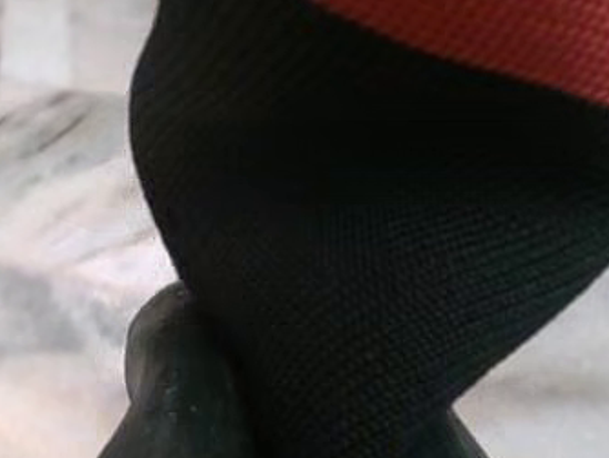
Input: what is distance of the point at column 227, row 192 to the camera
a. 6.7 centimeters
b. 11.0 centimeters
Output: a
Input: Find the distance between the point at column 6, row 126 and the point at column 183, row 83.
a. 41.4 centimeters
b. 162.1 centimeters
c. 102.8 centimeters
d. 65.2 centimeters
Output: c
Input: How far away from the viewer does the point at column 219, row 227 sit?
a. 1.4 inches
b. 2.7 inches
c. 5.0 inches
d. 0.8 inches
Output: b
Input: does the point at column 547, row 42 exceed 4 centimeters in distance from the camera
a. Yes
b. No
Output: a
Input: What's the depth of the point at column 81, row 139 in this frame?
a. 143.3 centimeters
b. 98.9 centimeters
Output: b
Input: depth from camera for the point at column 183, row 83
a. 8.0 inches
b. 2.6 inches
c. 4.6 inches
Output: b
